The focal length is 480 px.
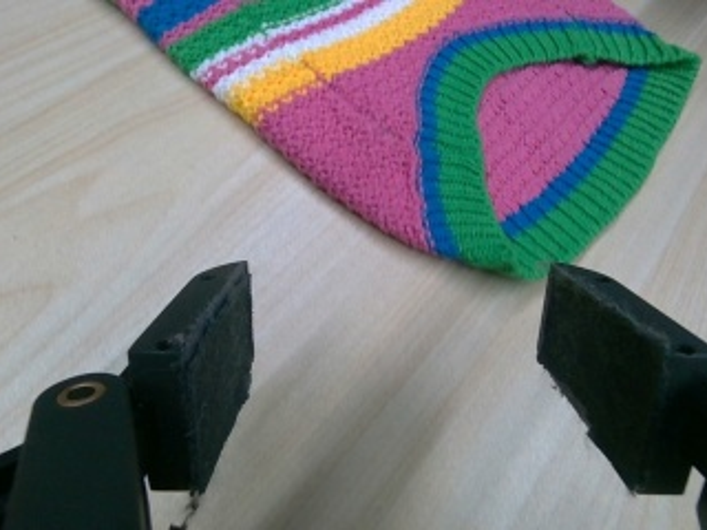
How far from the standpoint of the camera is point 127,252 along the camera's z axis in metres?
0.137

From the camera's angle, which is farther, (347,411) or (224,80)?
(224,80)

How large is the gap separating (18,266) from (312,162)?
0.088m

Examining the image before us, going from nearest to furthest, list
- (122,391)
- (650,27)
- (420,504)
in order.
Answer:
(122,391), (420,504), (650,27)

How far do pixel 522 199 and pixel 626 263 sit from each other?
0.040 meters

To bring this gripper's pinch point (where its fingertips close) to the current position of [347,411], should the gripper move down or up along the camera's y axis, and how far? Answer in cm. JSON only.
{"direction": "down", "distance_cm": 3.1}

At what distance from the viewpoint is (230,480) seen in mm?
115

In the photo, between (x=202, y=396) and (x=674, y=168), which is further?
(x=674, y=168)

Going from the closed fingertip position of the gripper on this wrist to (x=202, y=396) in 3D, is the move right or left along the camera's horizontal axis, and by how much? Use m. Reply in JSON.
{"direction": "left", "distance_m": 0.033}

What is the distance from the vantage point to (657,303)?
0.152 meters

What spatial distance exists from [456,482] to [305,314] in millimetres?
59

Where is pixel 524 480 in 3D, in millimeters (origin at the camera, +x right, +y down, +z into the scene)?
(44, 56, 123)

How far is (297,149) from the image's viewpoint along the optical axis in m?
0.154

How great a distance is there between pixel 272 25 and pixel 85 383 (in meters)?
0.152

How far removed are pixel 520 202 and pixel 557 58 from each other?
75 millimetres

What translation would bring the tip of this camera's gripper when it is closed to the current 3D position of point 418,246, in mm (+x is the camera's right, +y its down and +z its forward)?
(10, -13, 32)

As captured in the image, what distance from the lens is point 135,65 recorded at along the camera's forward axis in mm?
170

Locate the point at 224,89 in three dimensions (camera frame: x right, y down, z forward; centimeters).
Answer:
(-4.4, -6.0, 16.2)

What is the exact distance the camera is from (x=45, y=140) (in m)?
0.151

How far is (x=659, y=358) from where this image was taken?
0.220 feet

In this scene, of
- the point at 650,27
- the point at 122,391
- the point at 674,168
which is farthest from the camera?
the point at 650,27

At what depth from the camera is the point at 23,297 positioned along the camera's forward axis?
0.421ft

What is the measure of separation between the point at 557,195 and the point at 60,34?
0.607ft

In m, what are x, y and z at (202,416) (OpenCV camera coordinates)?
(-0.023, 0.023, 0.071)

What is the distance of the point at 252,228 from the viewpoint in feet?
0.478

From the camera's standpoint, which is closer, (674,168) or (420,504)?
(420,504)

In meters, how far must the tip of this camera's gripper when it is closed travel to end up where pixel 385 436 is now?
0.038
